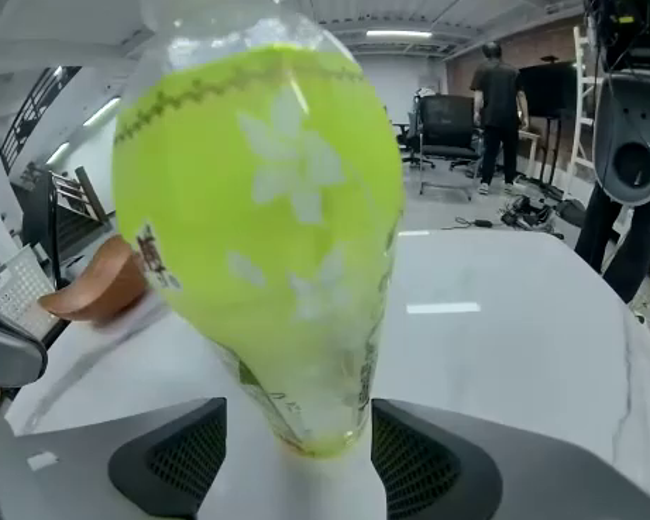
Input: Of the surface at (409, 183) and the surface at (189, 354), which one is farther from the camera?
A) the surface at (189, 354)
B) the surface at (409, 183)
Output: B
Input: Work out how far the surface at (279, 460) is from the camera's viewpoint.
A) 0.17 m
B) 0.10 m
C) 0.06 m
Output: B
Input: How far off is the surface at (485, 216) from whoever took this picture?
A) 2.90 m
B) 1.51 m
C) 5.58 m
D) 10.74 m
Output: B
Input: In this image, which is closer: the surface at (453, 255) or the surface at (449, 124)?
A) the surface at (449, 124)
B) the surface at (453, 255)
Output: B
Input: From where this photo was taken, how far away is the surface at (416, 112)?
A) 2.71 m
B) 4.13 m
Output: A
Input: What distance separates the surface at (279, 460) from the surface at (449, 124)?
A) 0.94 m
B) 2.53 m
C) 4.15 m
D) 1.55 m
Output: B
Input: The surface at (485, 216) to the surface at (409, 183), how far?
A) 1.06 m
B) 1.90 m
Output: A
